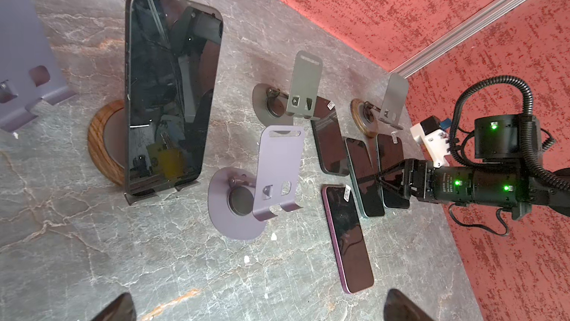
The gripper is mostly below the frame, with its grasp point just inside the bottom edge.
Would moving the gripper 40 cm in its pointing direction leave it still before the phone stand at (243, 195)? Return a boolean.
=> false
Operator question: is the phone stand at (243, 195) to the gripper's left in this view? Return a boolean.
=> true
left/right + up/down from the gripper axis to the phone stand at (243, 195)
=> 1.6 cm to the left, 8.2 cm down
